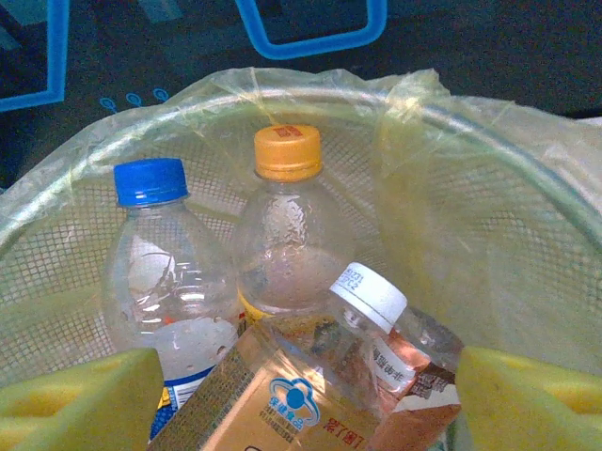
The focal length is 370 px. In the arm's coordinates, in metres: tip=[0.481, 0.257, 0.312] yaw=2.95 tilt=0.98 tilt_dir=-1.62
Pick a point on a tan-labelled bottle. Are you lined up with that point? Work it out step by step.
Tan-labelled bottle: pixel (274, 398)
Spot straight below the gripper: (331, 383)
Offset right in the picture ≈ -0.019 m
Offset up in the picture ≈ -0.006 m
Picture right, in the arm's axes = (cos(yaw), sin(yaw)) = (cos(2.95), sin(2.95)) = (-0.982, 0.190)
Picture up, in the arm's axes = (-sin(yaw), cos(yaw)) = (-0.190, -0.982)
Move = offset right × picture right + offset up × picture up = -0.019 × (-0.982, 0.190) + (-0.006) × (-0.190, -0.982) = (0.020, 0.002) m
Goal = tip + move = (0.481, 0.257) + (0.020, 0.002) = (0.501, 0.259) m
Distance to move = √(0.020² + 0.002²) = 0.02010 m
Lined up (within 0.02 m)? 0.02010 ≥ 0.02, so no
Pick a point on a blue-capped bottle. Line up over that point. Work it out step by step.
Blue-capped bottle: pixel (155, 273)
Spot straight below the gripper: (331, 383)
Offset right in the picture ≈ -0.076 m
Offset up in the picture ≈ 0.047 m
Picture right, in the arm's axes = (cos(yaw), sin(yaw)) = (cos(2.95), sin(2.95)) = (-0.982, 0.190)
Picture up, in the arm's axes = (-sin(yaw), cos(yaw)) = (-0.190, -0.982)
Move = offset right × picture right + offset up × picture up = -0.076 × (-0.982, 0.190) + 0.047 × (-0.190, -0.982) = (0.066, -0.061) m
Goal = tip + move = (0.481, 0.257) + (0.066, -0.061) = (0.547, 0.196) m
Distance to move = √(0.066² + (-0.061)²) = 0.090 m
Lined up before moving (within 0.02 m)? 0.090 ≥ 0.02, so no
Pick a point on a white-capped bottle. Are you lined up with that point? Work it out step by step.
White-capped bottle: pixel (376, 324)
Spot straight below the gripper: (331, 383)
Offset right in the picture ≈ 0.016 m
Offset up in the picture ≈ 0.022 m
Picture right, in the arm's axes = (cos(yaw), sin(yaw)) = (cos(2.95), sin(2.95)) = (-0.982, 0.190)
Picture up, in the arm's axes = (-sin(yaw), cos(yaw)) = (-0.190, -0.982)
Move = offset right × picture right + offset up × picture up = 0.016 × (-0.982, 0.190) + 0.022 × (-0.190, -0.982) = (-0.020, -0.019) m
Goal = tip + move = (0.481, 0.257) + (-0.020, -0.019) = (0.461, 0.238) m
Distance to move = √((-0.020)² + (-0.019)²) = 0.028 m
Lined up (within 0.02 m)? 0.028 ≥ 0.02, so no
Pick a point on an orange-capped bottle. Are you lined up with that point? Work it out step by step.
Orange-capped bottle: pixel (287, 235)
Spot straight below the gripper: (331, 383)
Offset right in the picture ≈ -0.022 m
Offset up in the picture ≈ 0.069 m
Picture right, in the arm's axes = (cos(yaw), sin(yaw)) = (cos(2.95), sin(2.95)) = (-0.982, 0.190)
Picture up, in the arm's axes = (-sin(yaw), cos(yaw)) = (-0.190, -0.982)
Move = offset right × picture right + offset up × picture up = -0.022 × (-0.982, 0.190) + 0.069 × (-0.190, -0.982) = (0.008, -0.072) m
Goal = tip + move = (0.481, 0.257) + (0.008, -0.072) = (0.489, 0.185) m
Distance to move = √(0.008² + (-0.072)²) = 0.072 m
Lined up (within 0.02 m)? 0.072 ≥ 0.02, so no
